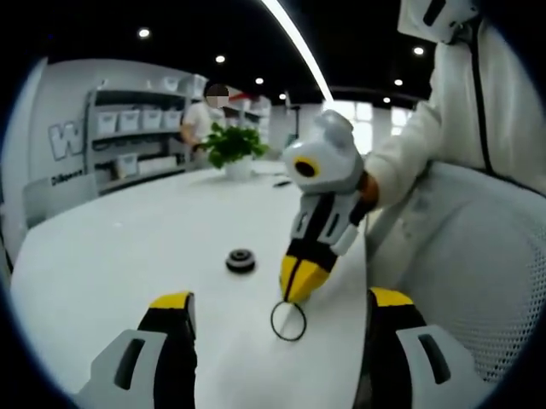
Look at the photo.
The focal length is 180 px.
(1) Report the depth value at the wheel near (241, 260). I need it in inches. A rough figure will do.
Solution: 10 inches
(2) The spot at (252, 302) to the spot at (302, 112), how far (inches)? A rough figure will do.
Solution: 224 inches
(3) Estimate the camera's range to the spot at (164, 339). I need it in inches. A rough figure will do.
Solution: 2 inches
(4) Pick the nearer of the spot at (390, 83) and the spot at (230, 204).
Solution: the spot at (230, 204)
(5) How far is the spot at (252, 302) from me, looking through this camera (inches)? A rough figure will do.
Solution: 8 inches
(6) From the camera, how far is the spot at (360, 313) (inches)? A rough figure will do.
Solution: 7 inches
